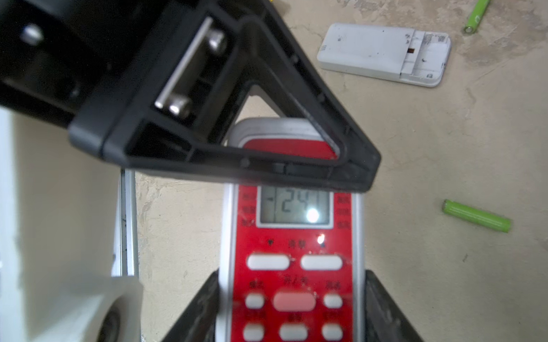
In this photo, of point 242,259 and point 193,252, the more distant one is point 193,252.
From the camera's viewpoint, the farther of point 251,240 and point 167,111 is point 251,240.
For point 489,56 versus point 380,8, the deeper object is point 380,8.
